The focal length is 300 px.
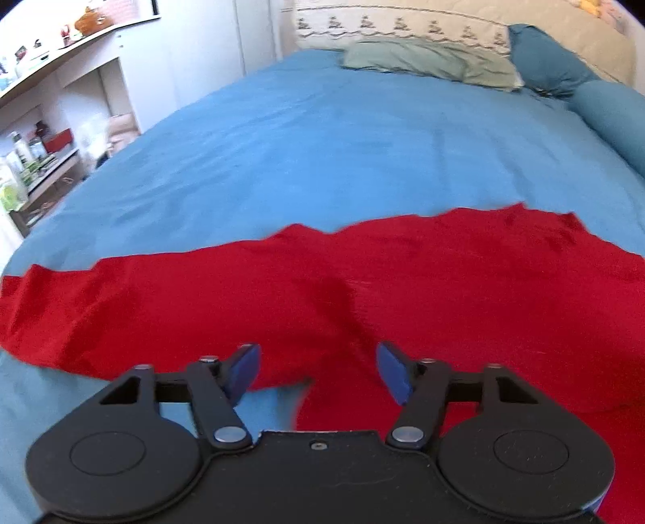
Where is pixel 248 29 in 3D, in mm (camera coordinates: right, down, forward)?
(-328, -1170, 1005)

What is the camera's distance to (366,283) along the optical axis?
0.703 feet

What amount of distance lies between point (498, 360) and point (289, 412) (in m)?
0.14

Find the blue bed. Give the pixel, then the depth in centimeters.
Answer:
[343,153], 36.3 centimeters

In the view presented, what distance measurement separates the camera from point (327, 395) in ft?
0.54

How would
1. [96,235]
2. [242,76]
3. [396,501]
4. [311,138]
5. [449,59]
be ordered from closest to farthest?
1. [396,501]
2. [96,235]
3. [311,138]
4. [449,59]
5. [242,76]

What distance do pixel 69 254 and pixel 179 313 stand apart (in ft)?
0.68

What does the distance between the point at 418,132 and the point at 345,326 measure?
1.239ft

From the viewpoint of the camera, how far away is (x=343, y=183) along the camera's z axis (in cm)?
31.3

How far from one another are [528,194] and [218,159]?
414mm

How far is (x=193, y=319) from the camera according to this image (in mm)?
201

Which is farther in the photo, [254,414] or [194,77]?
[194,77]

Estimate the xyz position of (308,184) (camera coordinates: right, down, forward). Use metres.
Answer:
(-0.010, -0.105, 0.316)

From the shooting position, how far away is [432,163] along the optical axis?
1.135ft

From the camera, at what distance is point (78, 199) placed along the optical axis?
339 mm

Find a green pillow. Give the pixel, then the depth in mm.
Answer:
(427, 69), 766 mm

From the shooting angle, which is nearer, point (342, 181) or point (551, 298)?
point (551, 298)

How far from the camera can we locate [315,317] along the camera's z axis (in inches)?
7.84

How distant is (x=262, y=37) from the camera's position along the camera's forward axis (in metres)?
1.13
